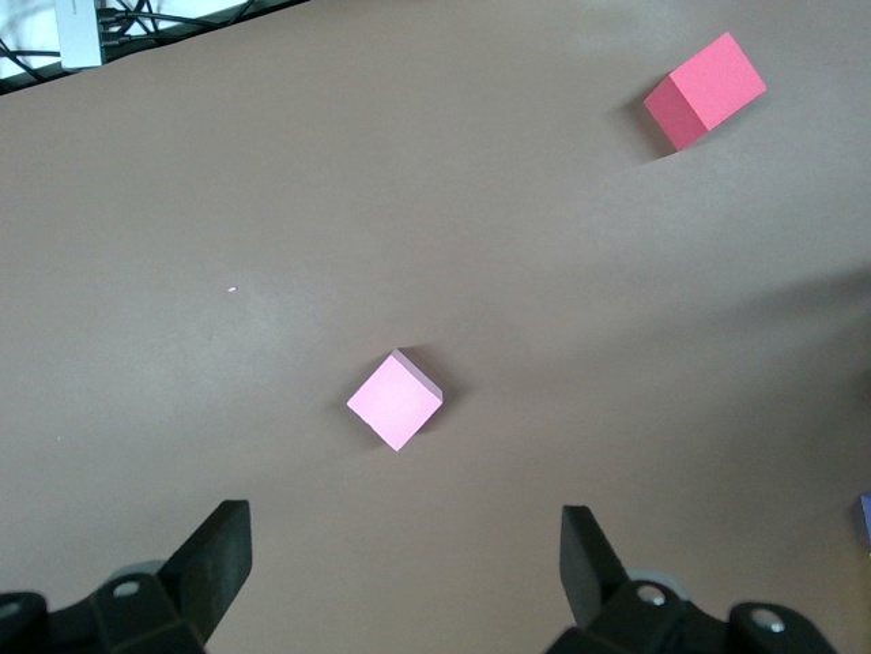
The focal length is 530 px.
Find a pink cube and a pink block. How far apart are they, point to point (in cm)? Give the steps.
Pink cube: pixel (717, 81), depth ≈ 44.3 cm
Pink block: pixel (398, 398), depth ≈ 46.2 cm
Offset in the image plane ≈ 38.4 cm
Depth offset = 46.2 - 44.3 = 1.9 cm
Distance = √(offset in the image plane² + depth offset²) = √(38.4² + 1.9²) = 38.4 cm
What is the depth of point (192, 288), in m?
0.518
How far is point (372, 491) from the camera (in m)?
0.528
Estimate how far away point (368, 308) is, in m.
0.517
